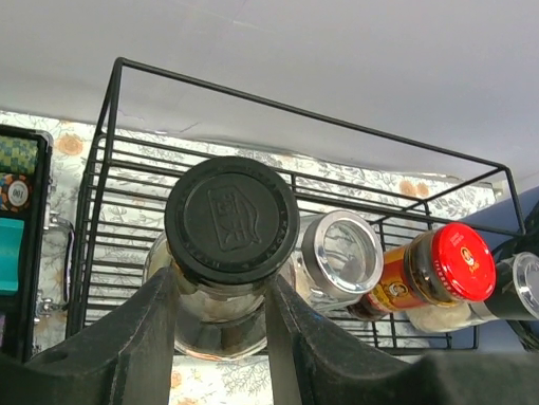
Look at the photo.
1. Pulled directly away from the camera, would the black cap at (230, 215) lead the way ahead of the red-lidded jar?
no
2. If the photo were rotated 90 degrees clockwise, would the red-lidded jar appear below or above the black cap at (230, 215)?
below
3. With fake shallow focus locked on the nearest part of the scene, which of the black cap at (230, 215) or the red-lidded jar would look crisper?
the black cap
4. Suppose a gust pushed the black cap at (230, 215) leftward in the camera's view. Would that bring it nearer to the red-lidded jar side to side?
no
